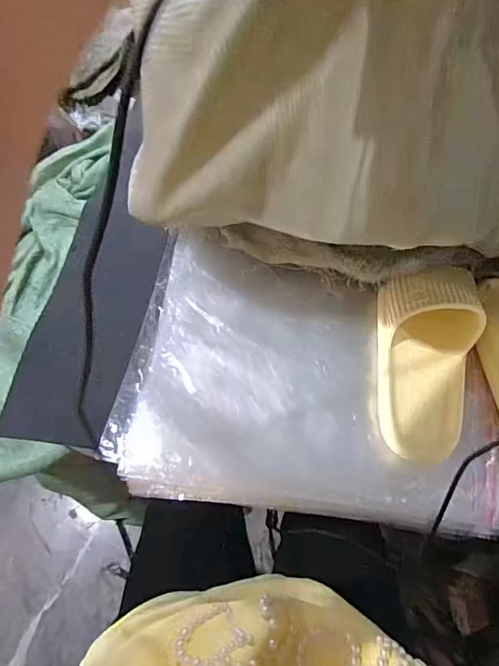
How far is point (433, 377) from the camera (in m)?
0.437
